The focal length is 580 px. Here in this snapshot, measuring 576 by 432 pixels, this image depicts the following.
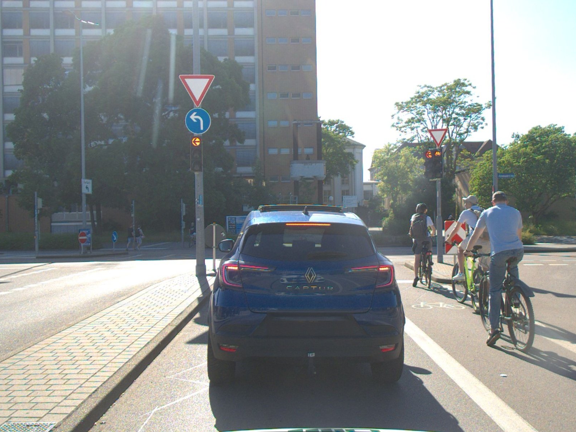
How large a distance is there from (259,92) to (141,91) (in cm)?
3080

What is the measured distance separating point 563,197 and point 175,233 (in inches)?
1303

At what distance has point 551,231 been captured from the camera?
44.4 m

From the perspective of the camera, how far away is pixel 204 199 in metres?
53.1

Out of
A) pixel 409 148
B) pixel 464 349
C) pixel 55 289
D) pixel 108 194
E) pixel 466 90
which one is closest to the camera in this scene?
pixel 464 349

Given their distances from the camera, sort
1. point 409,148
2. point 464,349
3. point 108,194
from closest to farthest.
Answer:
point 464,349 < point 108,194 < point 409,148

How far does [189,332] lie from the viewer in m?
7.66

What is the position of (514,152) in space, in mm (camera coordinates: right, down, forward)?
(17174, -4556, 43536)

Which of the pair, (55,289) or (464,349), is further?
(55,289)

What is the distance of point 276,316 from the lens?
485 centimetres

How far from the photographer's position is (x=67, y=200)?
5390cm

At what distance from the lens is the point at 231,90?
5588 centimetres

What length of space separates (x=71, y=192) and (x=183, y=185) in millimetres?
12169

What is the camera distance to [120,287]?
13.1 metres

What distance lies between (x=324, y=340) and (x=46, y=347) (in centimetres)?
331

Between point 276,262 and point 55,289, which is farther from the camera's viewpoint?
point 55,289

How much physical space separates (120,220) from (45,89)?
19358 mm

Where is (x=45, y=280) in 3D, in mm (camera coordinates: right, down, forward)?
(-6372, 1614, 15465)

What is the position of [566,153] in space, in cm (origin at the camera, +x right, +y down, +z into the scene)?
(1994, -430, 4115)

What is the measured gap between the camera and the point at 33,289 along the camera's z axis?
1335cm

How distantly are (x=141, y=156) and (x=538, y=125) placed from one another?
110 feet

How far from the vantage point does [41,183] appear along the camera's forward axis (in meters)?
47.1

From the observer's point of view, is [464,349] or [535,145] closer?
[464,349]
